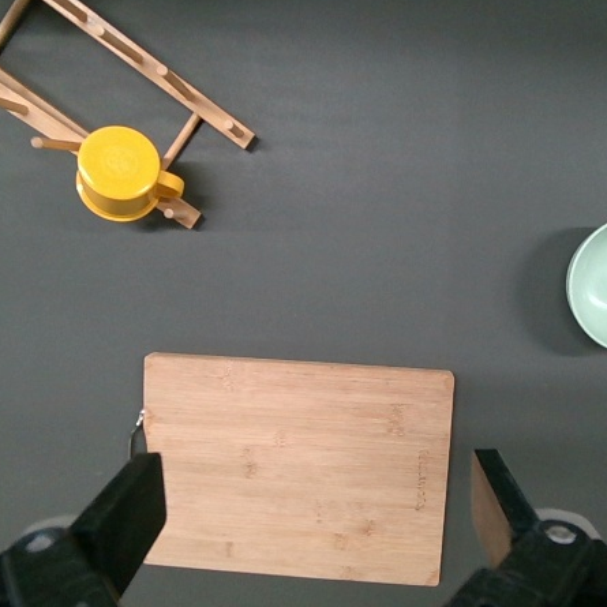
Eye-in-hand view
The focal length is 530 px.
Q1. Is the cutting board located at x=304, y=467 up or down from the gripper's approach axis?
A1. Shift down.

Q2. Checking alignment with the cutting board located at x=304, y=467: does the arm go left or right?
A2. That's left.

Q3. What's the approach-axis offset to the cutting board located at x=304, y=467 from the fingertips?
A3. Close to 38.9 cm.

